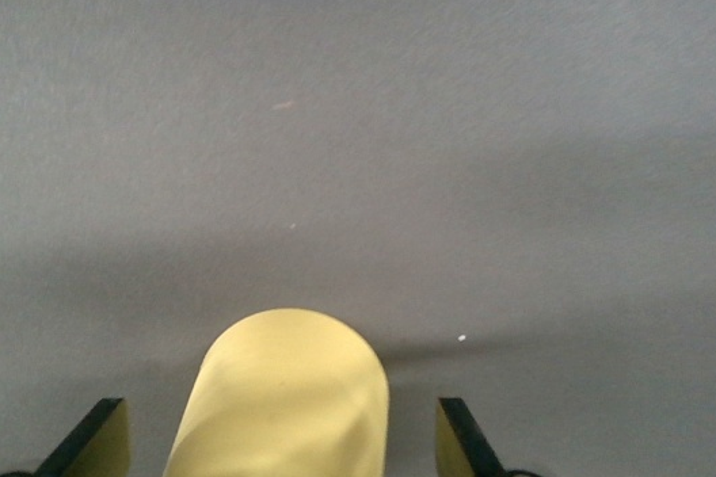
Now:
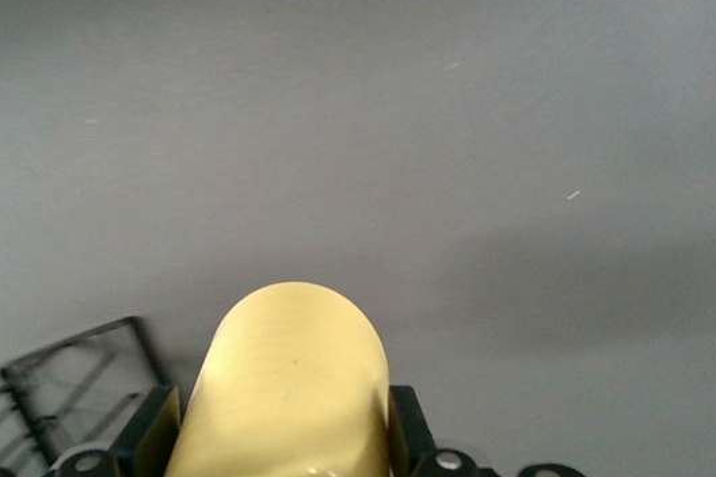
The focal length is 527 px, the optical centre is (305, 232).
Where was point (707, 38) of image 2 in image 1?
[686, 116]
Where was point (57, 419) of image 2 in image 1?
out of view
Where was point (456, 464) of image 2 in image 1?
on the gripper
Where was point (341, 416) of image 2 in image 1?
moved
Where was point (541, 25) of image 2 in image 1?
[437, 56]
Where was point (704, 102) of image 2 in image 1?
[673, 216]
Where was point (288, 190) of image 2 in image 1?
[4, 280]
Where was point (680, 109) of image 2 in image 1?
[637, 222]
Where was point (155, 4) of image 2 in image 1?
out of view
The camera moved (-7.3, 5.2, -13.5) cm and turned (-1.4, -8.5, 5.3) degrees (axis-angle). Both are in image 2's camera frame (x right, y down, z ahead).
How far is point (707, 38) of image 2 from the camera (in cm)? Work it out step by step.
Match in image 1: (686, 116)
Lens distortion: small
With the camera's turn undone = (686, 116) rotated by (1.4, 8.5, -5.3) degrees = (808, 43)
Parallax in x = 808 − 707 = 101 px
Pixels from centre = 808 − 305 = 503 px
Depth = (focal length × move right − pixels from centre × move ahead) ÷ parallax = (527 × (-7.3) − 503 × (-13.5)) ÷ 101 = (-3847.1 − (-6790.5)) ÷ 101 = 2943.4 ÷ 101 = 29.1 cm
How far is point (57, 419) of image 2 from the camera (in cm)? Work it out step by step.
Match in image 1: out of view, so can't triangulate
Estimated depth ≈ 43.1 cm
